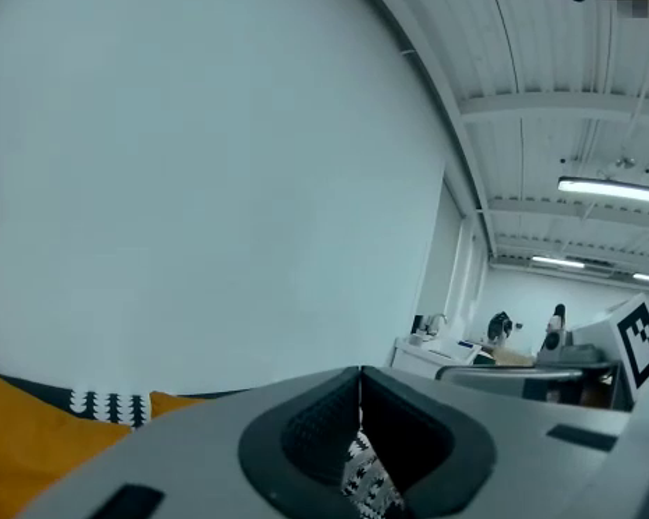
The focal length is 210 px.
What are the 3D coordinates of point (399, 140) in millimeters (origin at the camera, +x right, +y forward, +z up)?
(449, 1152, 754)

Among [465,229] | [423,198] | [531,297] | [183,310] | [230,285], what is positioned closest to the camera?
[183,310]

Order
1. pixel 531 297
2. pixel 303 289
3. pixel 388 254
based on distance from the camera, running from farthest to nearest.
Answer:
pixel 531 297
pixel 388 254
pixel 303 289

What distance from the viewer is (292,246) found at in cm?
77.4

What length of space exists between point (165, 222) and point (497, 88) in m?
2.288

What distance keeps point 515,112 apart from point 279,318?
7.060ft

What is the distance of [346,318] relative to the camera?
39.59 inches

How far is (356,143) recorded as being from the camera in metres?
0.920

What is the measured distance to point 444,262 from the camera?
94.12 inches

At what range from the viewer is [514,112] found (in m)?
1.039

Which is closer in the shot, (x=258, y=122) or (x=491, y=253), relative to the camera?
(x=258, y=122)

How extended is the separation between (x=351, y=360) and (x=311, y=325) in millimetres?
387

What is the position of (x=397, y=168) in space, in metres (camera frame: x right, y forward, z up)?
(0.426, 1.162, 0.561)

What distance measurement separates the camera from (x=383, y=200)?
3.610 feet

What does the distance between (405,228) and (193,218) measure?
46.03 inches

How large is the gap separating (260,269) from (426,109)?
1.737 meters

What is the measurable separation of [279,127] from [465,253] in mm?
3075

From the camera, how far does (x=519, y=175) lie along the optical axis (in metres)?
1.829

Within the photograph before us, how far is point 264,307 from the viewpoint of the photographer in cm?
72.2

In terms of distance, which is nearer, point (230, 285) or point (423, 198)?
point (230, 285)

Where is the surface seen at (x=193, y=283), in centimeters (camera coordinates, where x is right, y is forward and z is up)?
(-38.1, 57.0, -6.8)

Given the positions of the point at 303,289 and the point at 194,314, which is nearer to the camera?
the point at 194,314

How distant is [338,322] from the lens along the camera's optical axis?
3.189 ft
